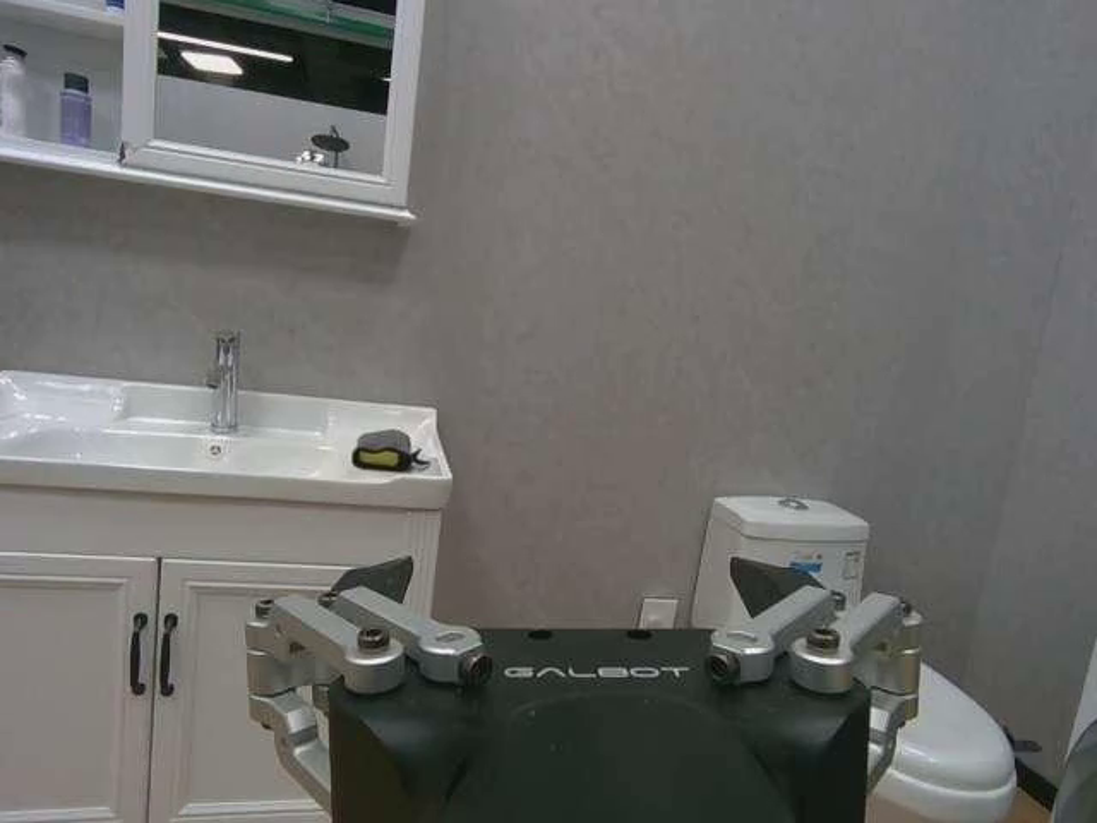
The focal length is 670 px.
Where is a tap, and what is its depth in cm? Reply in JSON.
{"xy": [223, 378], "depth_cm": 125.1}
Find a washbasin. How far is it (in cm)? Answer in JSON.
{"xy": [74, 432], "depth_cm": 116.1}
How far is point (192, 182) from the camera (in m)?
1.158
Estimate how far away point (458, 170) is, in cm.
137.0
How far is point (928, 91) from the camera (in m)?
1.567
